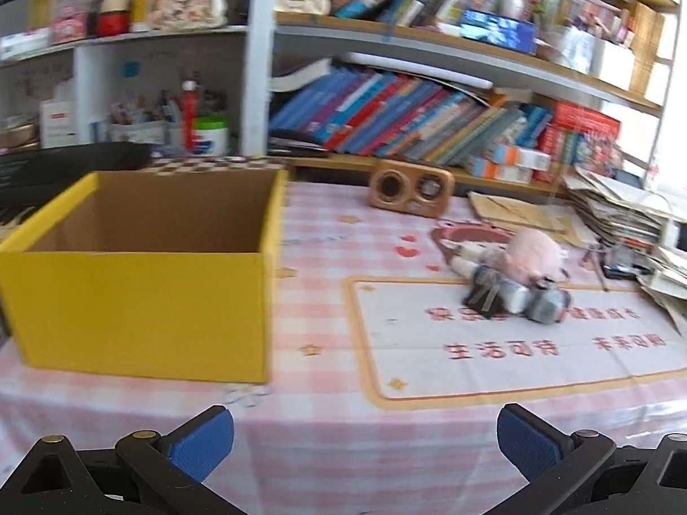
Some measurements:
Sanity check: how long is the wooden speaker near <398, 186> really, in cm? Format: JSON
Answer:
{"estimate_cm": 13.8}
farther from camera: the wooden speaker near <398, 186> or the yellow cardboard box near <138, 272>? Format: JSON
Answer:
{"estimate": "wooden speaker"}
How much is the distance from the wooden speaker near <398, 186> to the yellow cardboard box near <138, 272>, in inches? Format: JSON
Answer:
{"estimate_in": 19.9}
